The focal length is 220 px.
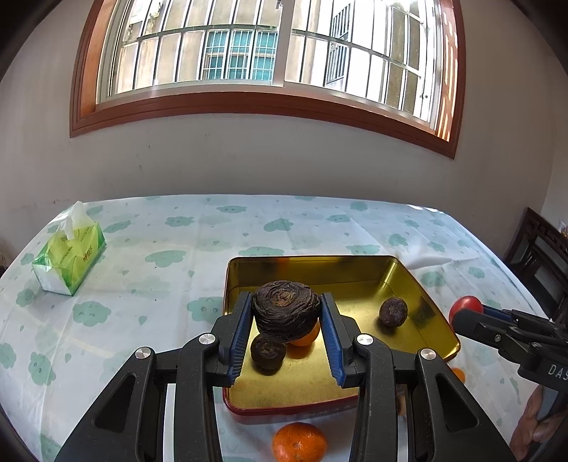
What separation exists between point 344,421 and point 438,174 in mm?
959

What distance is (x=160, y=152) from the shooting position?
1.823ft

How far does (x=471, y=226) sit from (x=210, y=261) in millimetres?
1371

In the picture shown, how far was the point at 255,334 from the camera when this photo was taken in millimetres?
221

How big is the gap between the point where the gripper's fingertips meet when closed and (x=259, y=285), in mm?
156

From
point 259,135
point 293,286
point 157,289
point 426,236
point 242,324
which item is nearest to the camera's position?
point 242,324

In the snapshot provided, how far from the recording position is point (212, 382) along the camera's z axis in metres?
0.066

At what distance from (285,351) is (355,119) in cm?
67.1

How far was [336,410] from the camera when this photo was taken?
0.141 meters

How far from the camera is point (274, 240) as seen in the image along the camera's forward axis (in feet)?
1.287

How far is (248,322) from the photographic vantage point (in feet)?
0.342

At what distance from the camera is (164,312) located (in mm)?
223

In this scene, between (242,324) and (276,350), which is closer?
(242,324)

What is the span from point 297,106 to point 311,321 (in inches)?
24.45

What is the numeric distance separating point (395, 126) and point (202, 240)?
2.310ft

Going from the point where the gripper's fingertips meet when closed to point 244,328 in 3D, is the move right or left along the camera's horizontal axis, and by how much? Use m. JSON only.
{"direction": "left", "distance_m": 0.019}

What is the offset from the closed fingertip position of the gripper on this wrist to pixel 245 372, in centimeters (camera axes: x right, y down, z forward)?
(-3.8, 9.1, 5.0)

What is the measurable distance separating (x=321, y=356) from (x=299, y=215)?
336 millimetres

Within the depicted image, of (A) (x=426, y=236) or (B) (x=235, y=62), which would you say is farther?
(B) (x=235, y=62)

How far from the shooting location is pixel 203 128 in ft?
1.801

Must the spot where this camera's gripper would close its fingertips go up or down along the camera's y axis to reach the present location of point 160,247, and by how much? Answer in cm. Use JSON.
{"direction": "up", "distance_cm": 2.3}

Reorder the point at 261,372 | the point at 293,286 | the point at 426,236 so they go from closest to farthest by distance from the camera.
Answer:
the point at 293,286 < the point at 261,372 < the point at 426,236

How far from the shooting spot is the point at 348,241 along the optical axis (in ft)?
1.378

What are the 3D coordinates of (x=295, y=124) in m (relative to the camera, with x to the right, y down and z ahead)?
(0.032, -0.347, 0.588)

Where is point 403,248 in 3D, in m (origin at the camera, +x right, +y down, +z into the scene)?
(0.252, 0.017, 0.417)

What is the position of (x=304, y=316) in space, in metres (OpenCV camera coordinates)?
(0.010, 0.039, 0.107)

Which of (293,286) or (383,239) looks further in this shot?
(383,239)
